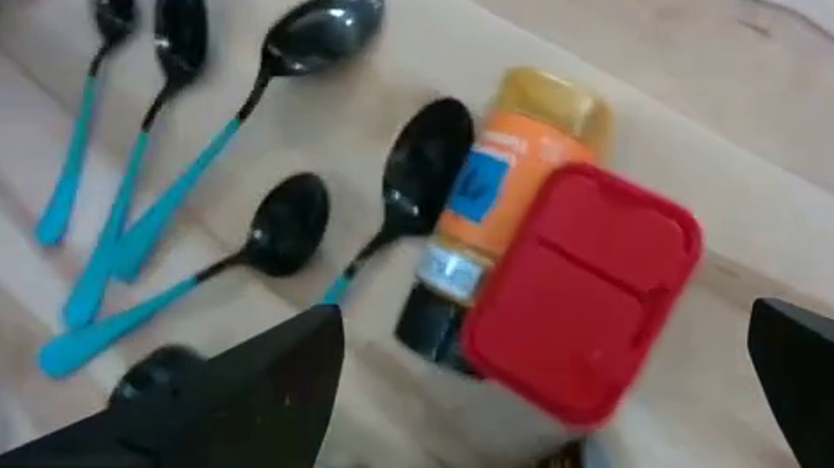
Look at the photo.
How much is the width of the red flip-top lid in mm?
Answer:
46 mm
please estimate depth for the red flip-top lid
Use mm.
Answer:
154 mm
